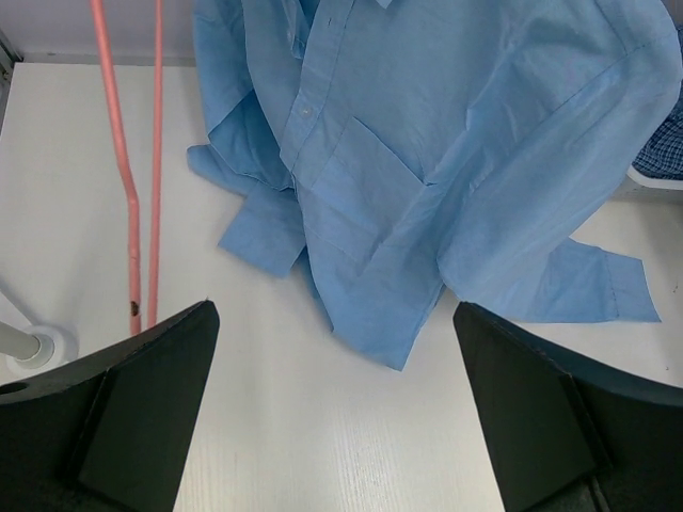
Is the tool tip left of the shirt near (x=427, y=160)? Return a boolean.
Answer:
true
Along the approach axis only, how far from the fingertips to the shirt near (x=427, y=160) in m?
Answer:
0.204m along the approach axis.
